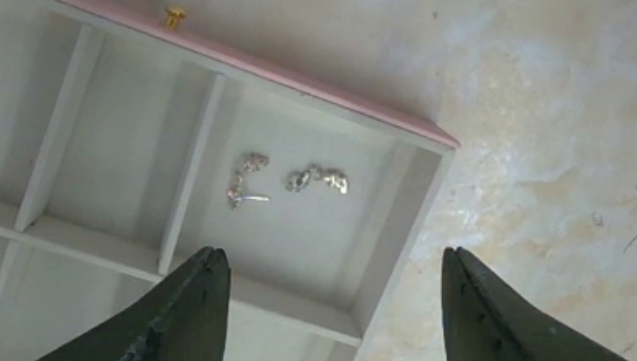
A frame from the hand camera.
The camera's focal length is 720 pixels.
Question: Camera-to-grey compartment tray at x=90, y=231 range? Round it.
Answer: around 11 inches

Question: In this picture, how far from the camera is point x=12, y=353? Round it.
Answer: around 11 inches

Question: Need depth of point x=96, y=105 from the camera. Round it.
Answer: around 10 inches

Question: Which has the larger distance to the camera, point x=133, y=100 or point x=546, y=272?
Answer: point x=546, y=272

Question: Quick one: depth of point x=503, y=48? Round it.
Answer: around 11 inches

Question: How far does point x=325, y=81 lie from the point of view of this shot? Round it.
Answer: around 11 inches

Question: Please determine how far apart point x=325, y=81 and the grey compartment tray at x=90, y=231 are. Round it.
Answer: around 4 inches

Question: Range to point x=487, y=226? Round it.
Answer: around 12 inches

